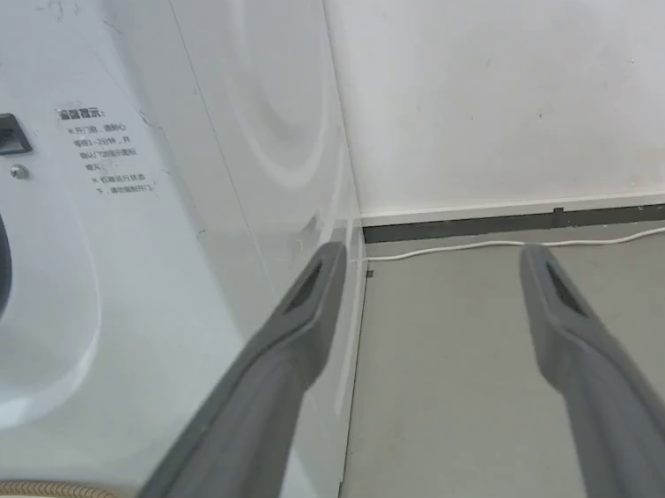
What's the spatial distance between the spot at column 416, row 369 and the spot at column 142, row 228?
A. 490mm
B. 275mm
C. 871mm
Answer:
A.
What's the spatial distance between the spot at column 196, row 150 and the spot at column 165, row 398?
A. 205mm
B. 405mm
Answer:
A.
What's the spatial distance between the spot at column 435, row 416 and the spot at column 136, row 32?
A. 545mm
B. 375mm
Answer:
A.
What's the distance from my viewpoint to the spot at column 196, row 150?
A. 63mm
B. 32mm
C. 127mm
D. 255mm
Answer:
D.
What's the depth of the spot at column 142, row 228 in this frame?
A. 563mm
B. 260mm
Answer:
B.
